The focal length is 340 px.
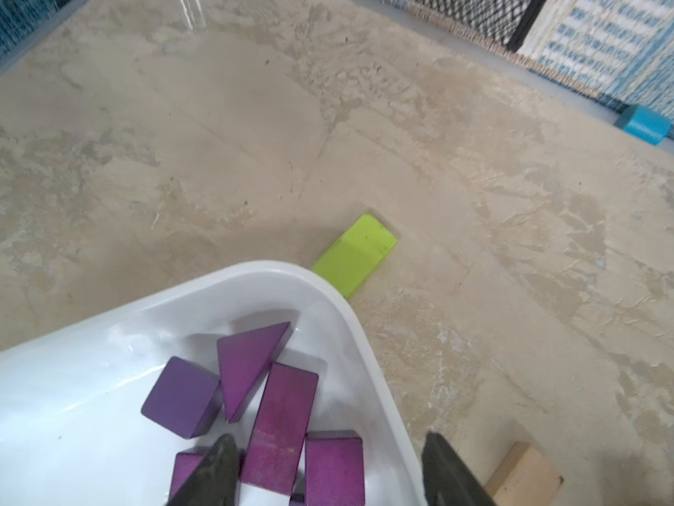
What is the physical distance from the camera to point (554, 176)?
280 mm

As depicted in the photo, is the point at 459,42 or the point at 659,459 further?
the point at 459,42

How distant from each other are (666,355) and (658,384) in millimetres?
21

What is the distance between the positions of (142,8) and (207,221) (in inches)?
8.51

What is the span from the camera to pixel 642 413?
0.720 feet

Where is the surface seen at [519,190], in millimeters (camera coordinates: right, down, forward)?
(143, -45, 273)

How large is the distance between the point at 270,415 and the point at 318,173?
0.164m

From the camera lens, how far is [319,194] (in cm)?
26.1

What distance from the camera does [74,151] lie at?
260 mm

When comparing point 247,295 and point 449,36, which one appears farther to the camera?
point 449,36

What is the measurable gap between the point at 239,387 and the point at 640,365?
0.854ft

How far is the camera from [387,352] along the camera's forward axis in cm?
22.2

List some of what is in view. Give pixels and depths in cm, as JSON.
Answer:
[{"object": "white storage bin", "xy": [261, 272], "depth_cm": 16.9}]

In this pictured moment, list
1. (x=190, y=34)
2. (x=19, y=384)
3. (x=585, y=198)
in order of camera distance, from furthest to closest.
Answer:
(x=190, y=34), (x=585, y=198), (x=19, y=384)

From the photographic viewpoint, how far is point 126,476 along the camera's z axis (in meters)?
0.186

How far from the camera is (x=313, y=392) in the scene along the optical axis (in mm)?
196

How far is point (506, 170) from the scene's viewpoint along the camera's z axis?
279mm

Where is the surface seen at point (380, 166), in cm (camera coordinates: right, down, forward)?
(3.4, -6.3, 27.3)
